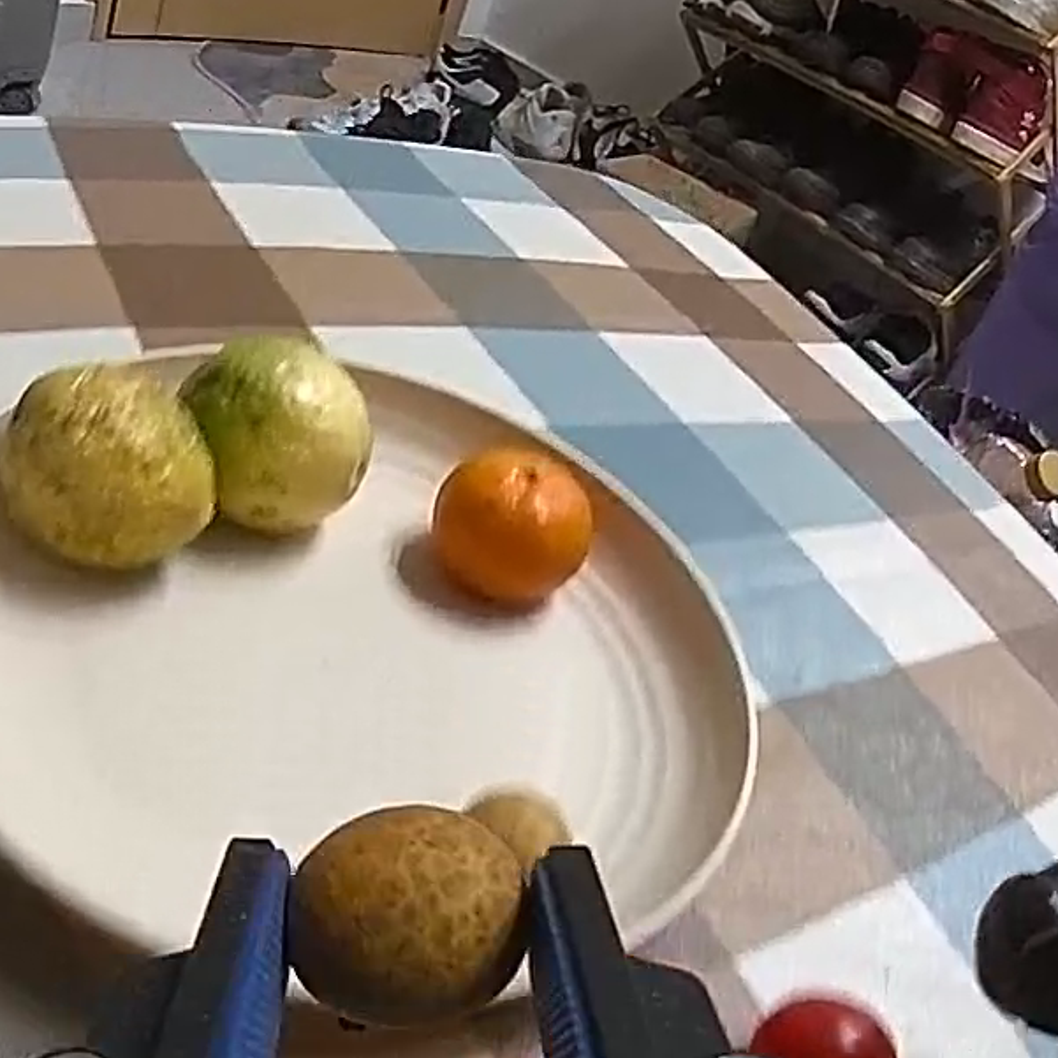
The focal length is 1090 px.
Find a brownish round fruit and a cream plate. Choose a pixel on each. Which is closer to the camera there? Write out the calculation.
Brownish round fruit: at (407, 912), depth ≈ 11.8 cm
Cream plate: at (298, 706), depth ≈ 28.2 cm
Compare the depths: 11.8 < 28.2
Closer: brownish round fruit
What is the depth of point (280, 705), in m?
0.282
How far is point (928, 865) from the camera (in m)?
0.312
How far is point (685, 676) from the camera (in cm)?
31.7
